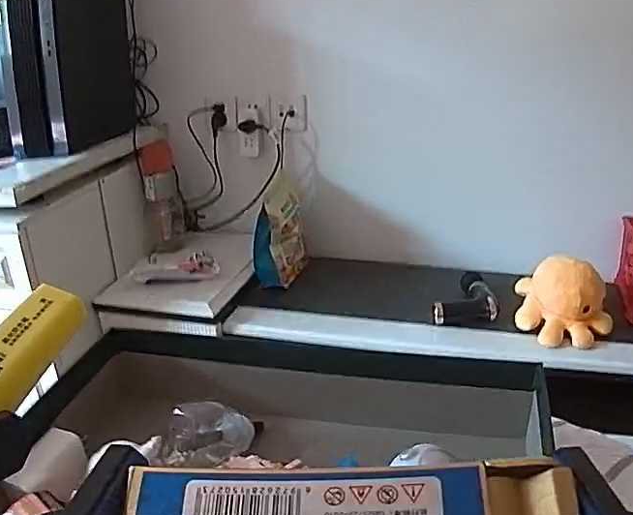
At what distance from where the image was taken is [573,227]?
1258 mm

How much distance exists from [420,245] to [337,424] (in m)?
1.046

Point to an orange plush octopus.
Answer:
(566, 301)

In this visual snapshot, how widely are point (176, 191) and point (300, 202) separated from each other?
11.90 inches

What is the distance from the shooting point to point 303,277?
1.350m

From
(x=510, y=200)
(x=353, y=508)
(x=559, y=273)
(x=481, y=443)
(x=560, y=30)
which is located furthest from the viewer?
(x=510, y=200)

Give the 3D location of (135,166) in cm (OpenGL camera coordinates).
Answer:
(-42.0, 21.5, -133.1)

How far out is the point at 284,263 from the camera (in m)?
1.310

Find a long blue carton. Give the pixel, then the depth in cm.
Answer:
(344,499), 9.2 cm

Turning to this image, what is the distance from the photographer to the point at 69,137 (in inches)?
45.80

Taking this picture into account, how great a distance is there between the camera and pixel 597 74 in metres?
1.129

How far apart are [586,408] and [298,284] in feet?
2.164

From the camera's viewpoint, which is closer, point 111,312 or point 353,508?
point 353,508

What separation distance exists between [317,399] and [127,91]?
3.852ft

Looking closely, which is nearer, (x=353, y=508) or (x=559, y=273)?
(x=353, y=508)

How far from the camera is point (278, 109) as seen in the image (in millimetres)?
1357

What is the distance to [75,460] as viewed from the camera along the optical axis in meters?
0.293

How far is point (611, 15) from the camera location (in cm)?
107.6

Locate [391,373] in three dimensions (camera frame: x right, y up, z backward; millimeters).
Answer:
(44, -68, -349)
